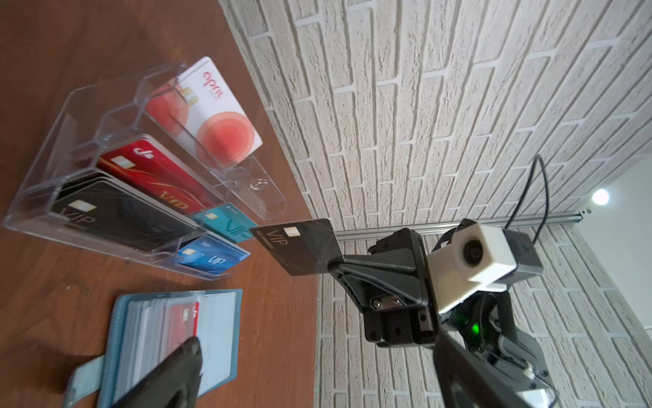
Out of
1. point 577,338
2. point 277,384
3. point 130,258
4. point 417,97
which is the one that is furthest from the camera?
point 577,338

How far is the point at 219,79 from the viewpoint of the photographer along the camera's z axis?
7.01 inches

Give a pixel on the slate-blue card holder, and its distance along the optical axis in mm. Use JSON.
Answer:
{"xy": [222, 320], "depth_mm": 280}

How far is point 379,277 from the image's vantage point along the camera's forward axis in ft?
0.665

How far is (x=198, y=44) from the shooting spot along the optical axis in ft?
1.091

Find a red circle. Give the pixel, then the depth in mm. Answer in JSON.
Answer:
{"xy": [227, 138], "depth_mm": 211}

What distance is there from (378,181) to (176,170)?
2.161ft

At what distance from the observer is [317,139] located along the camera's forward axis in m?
0.635

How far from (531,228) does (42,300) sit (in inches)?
47.20

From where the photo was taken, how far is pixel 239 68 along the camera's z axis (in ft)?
1.447

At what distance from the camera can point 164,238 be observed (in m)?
0.208

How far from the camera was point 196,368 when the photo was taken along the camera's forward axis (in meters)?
0.085

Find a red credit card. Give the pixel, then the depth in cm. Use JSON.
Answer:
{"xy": [182, 316], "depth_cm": 22.1}

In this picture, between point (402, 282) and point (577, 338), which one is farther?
point (577, 338)

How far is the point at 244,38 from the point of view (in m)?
0.442

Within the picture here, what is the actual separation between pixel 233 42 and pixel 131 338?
450 millimetres

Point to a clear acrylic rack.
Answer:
[43, 174]

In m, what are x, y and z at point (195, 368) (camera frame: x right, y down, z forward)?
(-0.048, 0.057, 0.084)

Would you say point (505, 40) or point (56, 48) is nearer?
point (56, 48)

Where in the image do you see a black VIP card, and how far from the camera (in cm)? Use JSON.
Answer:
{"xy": [298, 247], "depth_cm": 17.5}

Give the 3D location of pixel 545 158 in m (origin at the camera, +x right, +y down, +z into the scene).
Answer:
(0.600, -0.116, 0.670)

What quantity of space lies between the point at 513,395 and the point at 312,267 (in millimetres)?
151
